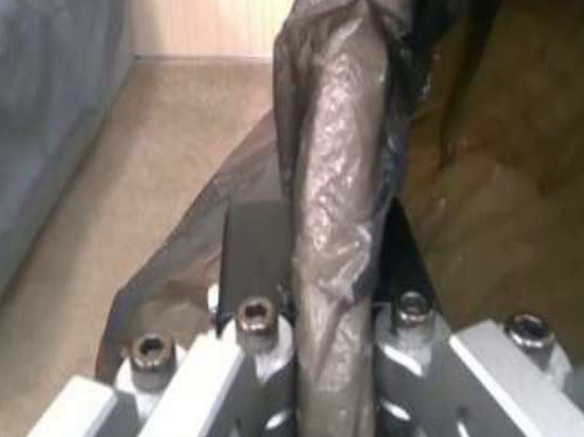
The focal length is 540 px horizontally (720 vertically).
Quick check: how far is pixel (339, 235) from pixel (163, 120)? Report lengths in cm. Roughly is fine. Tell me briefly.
About 93 cm, straight-line.
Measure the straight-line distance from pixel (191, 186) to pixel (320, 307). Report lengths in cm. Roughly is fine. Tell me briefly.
Approximately 79 cm.
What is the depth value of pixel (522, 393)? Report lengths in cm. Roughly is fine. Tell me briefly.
Around 8 cm.
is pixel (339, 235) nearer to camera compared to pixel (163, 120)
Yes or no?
Yes.
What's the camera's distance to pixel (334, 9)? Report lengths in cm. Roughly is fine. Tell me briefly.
About 11 cm.
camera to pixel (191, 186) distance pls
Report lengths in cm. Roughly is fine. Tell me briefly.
86 cm from the camera.
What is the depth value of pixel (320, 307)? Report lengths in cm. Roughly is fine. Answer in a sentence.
Pixel (320, 307) sits about 10 cm away.
